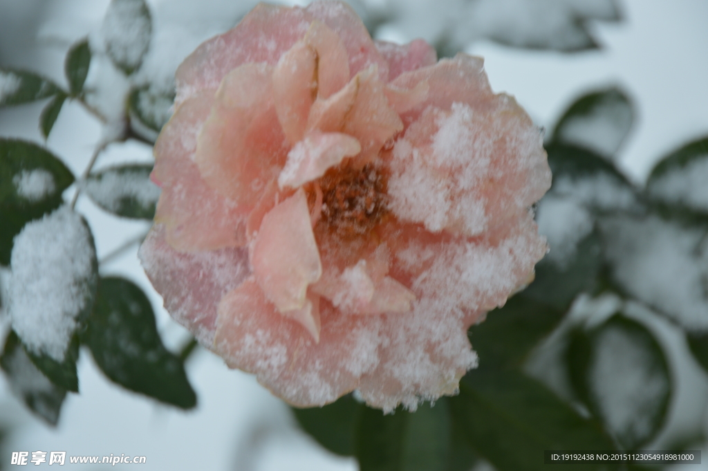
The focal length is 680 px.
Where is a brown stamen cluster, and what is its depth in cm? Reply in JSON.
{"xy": [353, 199], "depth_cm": 13.8}
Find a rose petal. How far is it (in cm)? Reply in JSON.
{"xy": [295, 347], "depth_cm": 12.5}
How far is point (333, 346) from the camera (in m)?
0.13
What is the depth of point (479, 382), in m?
0.20
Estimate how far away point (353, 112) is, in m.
0.12
